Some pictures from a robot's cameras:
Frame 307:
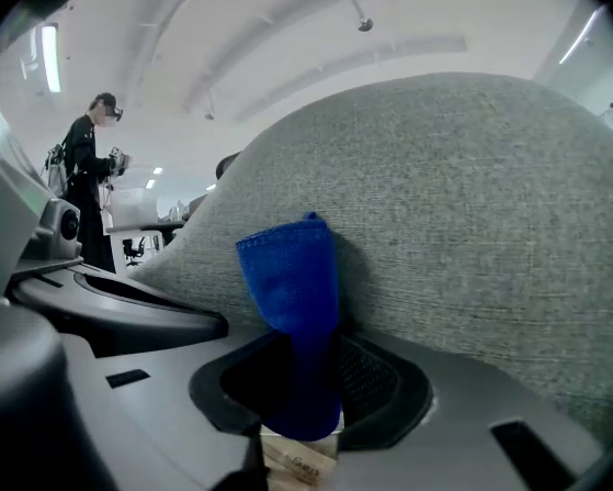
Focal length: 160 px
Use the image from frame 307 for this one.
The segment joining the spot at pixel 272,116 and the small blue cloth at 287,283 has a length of 16.7 feet.
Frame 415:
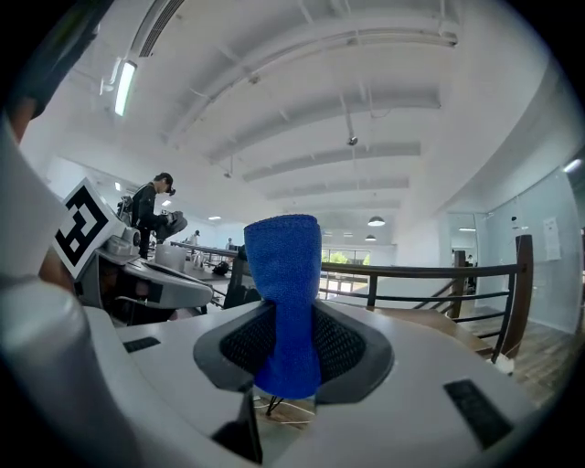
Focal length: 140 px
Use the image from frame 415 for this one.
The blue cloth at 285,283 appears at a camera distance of 0.3 feet.
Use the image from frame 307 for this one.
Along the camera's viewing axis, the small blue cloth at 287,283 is 0.3 feet out.
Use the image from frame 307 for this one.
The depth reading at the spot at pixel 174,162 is 13.3 feet.
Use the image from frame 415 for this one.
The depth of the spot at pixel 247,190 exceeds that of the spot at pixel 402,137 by 9.2 feet.
